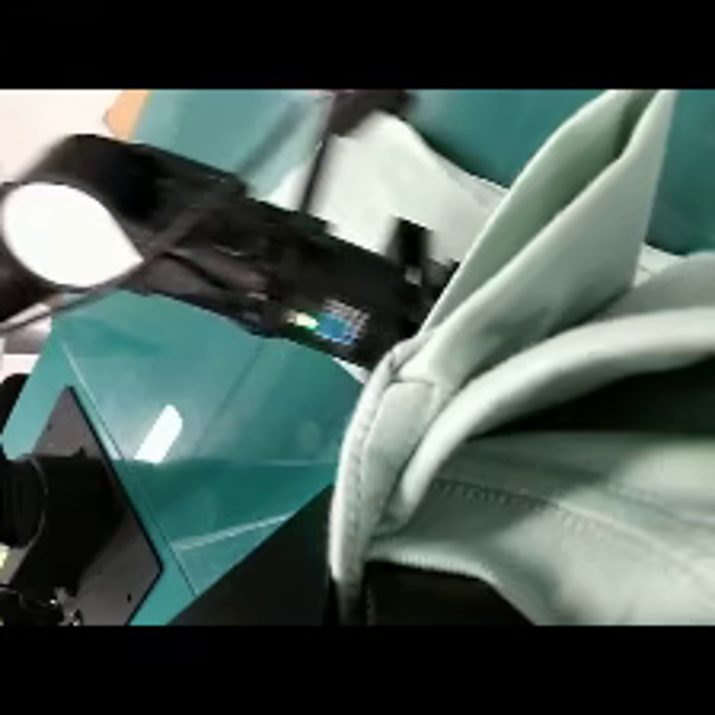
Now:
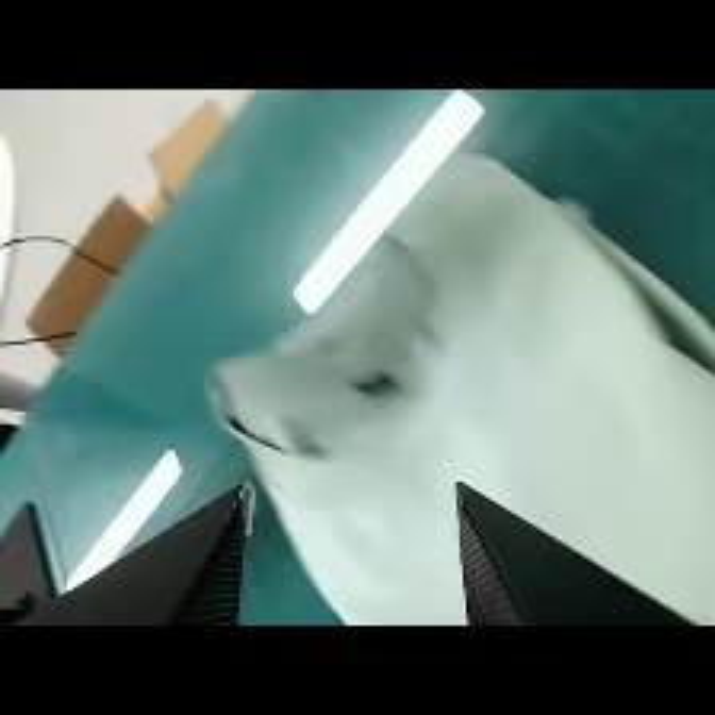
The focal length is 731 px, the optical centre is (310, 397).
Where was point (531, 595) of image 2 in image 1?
on the gripper
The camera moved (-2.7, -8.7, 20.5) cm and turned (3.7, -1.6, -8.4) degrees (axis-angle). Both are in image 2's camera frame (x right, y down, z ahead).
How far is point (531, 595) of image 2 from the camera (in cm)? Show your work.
Match in image 1: it moves with the camera, so can't triangulate
Depth ≈ 11.3 cm
